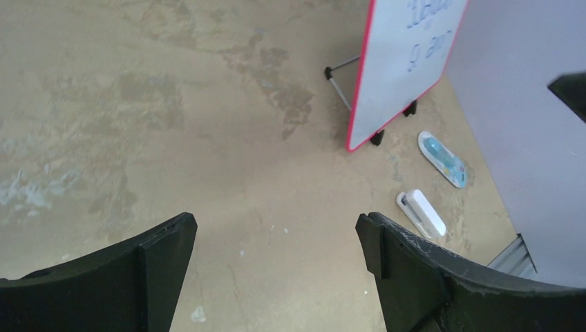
Depth estimate for the point at (442,231), please. Report lengths in inches. Tell me briefly.
21.3 inches or so.
Could you estimate how far the point at (416,288) is from the camera (inches)? Tell me briefly.
Maybe 3.5 inches.
How much extra distance from the camera does the point at (555,178) have compared with the point at (363,61) (inches)? Tell me briefly.
by 10.7 inches
distance from camera to the point at (162,283) (inches)? Tell me briefly.
That's 4.3 inches.
How much distance lies between the point at (416,288) and the point at (504,172), point to point (inches)? Tell me briefly.
It's about 31.9 inches.
Q: distance between the point at (442,231) and the point at (555,178) (inches)? Tell me briefly.
That's roughly 13.4 inches.
